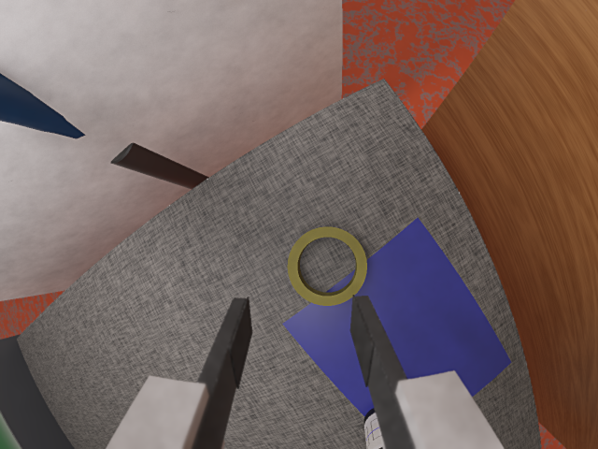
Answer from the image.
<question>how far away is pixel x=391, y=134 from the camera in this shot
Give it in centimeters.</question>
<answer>That's 36.6 centimeters.</answer>
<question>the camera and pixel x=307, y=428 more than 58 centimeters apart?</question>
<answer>No.</answer>
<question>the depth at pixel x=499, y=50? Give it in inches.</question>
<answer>Its depth is about 14.9 inches.</answer>
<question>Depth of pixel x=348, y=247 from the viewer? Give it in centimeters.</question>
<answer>36.9 centimeters from the camera.</answer>
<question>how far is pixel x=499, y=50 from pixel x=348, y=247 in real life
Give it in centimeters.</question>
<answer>~50.9 centimeters</answer>
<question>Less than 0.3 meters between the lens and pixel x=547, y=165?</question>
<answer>No.</answer>
